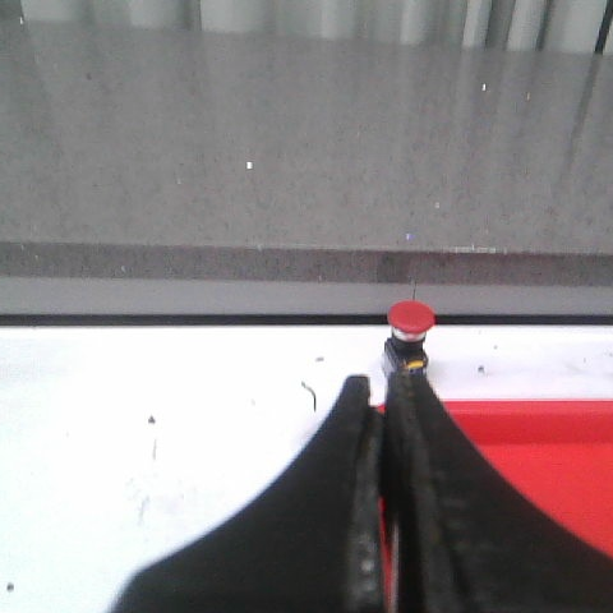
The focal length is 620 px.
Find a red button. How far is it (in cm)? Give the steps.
Position in the image: (409, 316)
Endpoints: (388, 317), (433, 317)
Apparent size = 433 - 388 = 45 px
Physical size ≈ 3.6 cm
Depth = focal length · physical size / apparent size = 620 · 3.6 / 45 = 49.6 cm
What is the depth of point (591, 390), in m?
0.557
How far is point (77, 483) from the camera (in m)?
0.446
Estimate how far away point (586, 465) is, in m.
0.486
